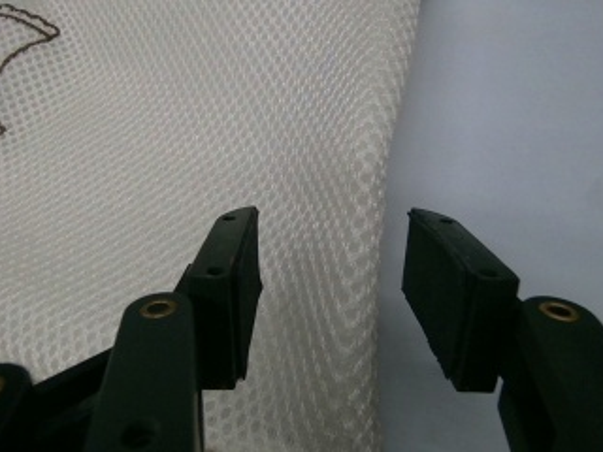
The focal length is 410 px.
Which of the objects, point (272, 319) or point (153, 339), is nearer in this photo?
point (153, 339)

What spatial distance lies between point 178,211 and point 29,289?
5.8 cm

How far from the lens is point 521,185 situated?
0.139 metres

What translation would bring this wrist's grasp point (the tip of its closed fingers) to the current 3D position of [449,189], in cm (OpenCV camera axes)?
(4.3, -1.9, 2.9)

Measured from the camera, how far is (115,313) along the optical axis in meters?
0.119

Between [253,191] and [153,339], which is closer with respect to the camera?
[153,339]

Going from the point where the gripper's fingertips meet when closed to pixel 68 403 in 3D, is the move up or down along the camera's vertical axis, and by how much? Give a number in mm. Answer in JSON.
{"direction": "down", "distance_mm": 21}

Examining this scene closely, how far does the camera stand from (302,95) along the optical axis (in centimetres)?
16.1

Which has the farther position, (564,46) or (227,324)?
(564,46)

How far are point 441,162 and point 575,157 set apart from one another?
45 millimetres

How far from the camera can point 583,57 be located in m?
0.161

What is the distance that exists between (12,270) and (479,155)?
0.173 metres

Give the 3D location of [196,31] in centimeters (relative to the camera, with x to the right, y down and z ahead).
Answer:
(-4.6, -8.6, 17.9)

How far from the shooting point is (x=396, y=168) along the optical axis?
0.147 metres

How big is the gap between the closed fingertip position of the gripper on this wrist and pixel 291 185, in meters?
0.034

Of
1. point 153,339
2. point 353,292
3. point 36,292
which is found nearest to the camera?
point 153,339

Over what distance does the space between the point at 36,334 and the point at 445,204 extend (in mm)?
133

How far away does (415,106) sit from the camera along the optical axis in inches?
6.27

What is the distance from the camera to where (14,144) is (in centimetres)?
17.1

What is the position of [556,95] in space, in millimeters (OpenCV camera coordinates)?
(96, -49, 154)

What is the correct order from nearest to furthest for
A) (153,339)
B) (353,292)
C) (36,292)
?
1. (153,339)
2. (353,292)
3. (36,292)

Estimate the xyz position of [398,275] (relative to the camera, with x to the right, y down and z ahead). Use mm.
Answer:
(29, 15, 121)

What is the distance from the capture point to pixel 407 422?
0.111 meters

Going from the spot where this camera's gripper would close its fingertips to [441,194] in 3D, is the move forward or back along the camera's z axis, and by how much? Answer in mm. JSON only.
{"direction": "forward", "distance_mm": 28}

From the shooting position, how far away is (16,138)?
0.563ft
